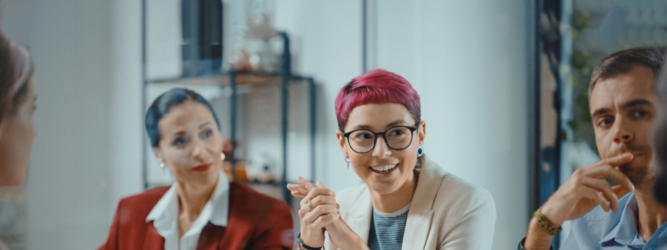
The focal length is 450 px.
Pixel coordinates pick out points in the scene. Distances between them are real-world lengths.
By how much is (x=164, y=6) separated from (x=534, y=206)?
1.05m

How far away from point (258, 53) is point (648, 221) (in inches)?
37.4

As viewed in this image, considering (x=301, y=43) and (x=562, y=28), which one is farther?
(x=301, y=43)

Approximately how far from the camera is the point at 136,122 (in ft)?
3.84

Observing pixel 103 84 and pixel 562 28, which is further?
pixel 103 84

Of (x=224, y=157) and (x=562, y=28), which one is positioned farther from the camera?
(x=224, y=157)

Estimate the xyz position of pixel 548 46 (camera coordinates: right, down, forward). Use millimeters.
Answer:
(478, -175, 999)

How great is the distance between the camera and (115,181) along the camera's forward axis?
3.85 ft

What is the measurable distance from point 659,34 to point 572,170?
310mm

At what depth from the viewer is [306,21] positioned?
1230 millimetres

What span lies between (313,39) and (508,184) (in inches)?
24.4

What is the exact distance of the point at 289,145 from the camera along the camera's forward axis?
1.23 m

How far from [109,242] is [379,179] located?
28.3 inches

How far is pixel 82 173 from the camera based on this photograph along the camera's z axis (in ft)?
3.81

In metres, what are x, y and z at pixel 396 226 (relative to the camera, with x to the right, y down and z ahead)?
(0.15, 0.25, 1.10)

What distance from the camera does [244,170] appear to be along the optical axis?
119cm

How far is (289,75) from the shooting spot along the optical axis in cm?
121

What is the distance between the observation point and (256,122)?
1.21 m

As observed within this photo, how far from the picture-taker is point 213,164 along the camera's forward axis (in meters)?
1.14

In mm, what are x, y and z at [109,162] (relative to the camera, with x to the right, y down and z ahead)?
(-583, 98, 1169)

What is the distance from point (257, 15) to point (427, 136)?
55 centimetres
